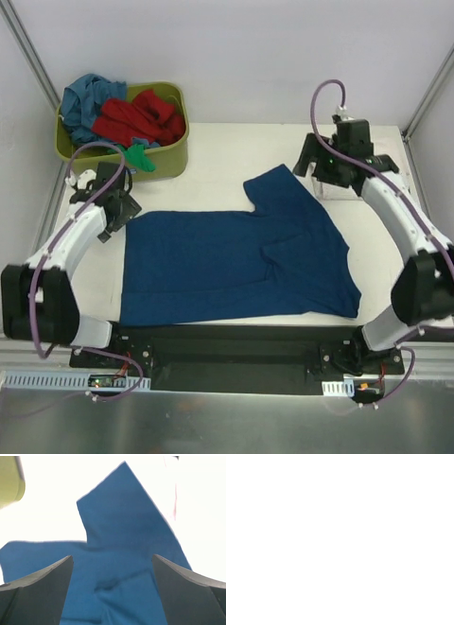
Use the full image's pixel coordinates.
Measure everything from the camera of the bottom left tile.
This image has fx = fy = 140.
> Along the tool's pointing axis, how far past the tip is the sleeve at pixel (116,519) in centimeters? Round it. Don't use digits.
Seventeen centimetres.
